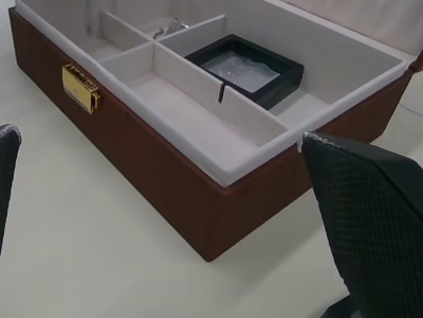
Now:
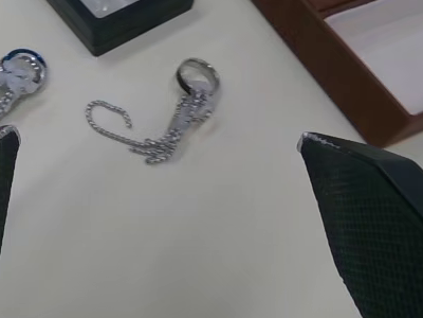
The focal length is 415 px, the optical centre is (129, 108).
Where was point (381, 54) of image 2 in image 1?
out of view
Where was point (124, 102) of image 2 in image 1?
out of view
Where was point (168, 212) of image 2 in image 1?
out of view
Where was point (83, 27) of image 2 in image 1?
out of view
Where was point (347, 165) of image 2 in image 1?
on the gripper
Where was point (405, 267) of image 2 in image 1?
on the gripper
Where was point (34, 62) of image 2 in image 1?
out of view
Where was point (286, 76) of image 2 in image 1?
out of view
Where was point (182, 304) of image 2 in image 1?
out of view
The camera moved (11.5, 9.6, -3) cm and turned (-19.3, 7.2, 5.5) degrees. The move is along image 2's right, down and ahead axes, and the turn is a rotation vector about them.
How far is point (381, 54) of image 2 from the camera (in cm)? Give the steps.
In image 1: out of view, so can't triangulate
Depth ≈ 21.9 cm
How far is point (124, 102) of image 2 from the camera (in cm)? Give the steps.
In image 1: out of view, so can't triangulate
Depth ≈ 19.7 cm
